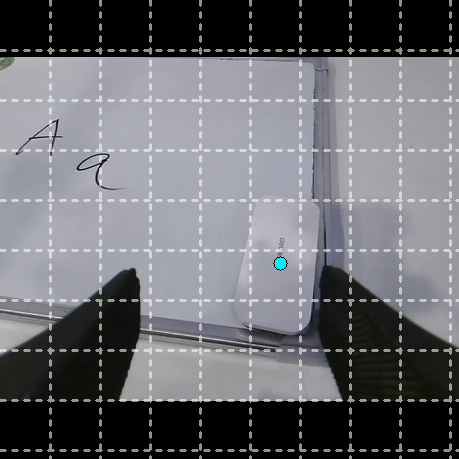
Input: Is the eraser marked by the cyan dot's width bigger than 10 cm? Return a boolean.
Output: False
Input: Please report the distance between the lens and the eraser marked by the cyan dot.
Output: Roughly 30.5 cm from the viewpoint.
